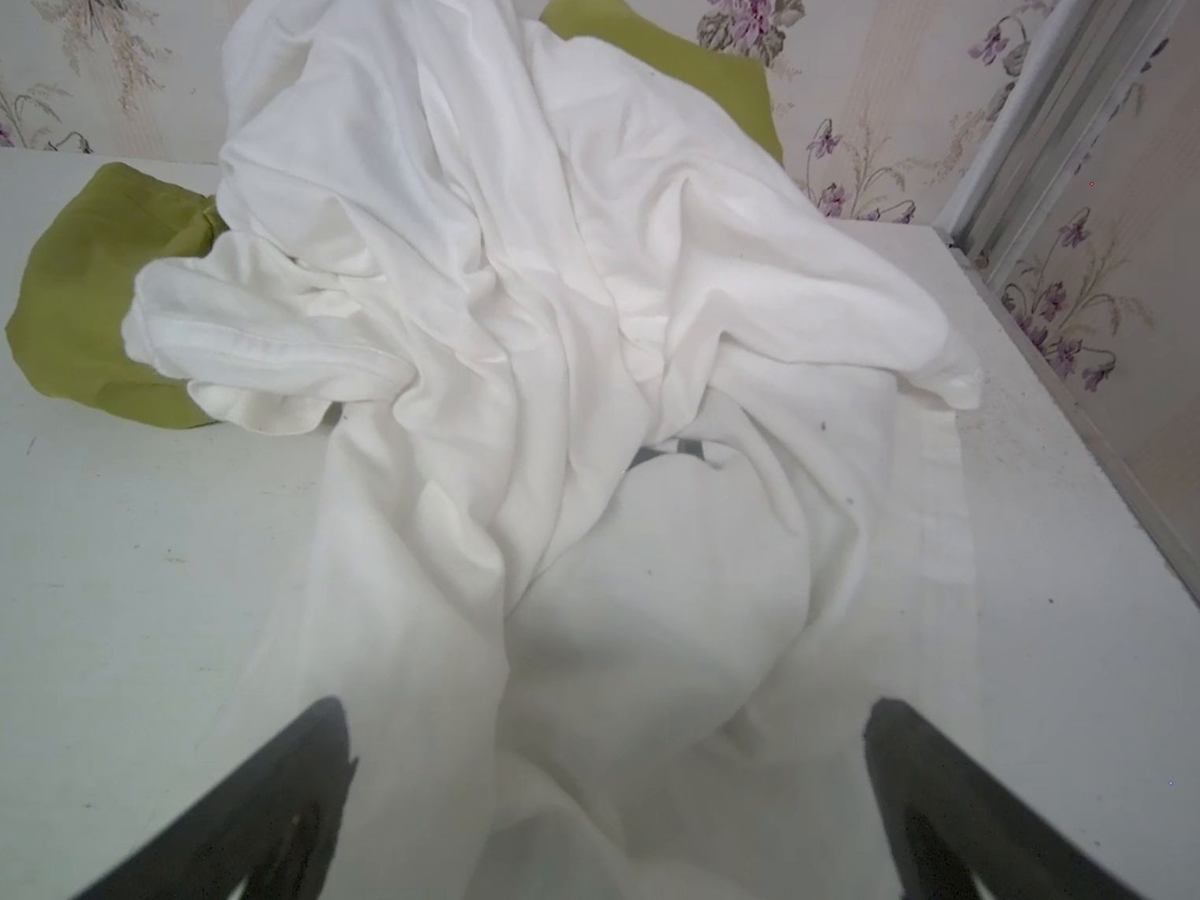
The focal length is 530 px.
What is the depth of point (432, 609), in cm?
13.7
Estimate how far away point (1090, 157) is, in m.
0.359
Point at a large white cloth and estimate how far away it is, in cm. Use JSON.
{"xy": [516, 256], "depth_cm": 20.7}
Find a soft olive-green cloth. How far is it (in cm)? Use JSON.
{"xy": [585, 9], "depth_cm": 24.1}
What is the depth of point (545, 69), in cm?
20.9
